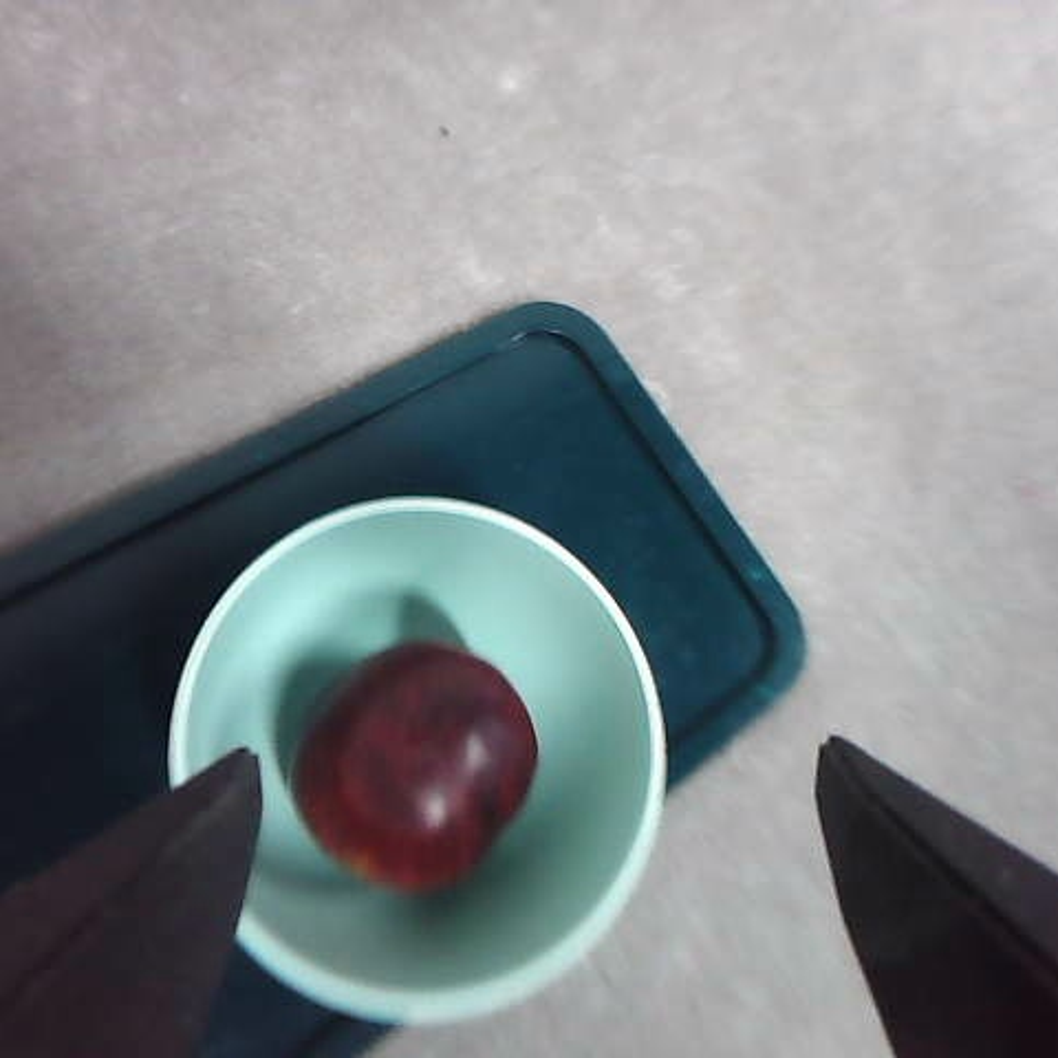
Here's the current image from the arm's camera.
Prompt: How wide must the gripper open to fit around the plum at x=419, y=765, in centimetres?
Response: 5.4 cm.

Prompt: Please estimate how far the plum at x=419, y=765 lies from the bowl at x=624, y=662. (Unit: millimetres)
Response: 64 mm.

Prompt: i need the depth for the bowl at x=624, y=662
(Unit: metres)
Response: 0.273 m.

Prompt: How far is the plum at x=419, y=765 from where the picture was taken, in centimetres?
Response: 24.3 cm.

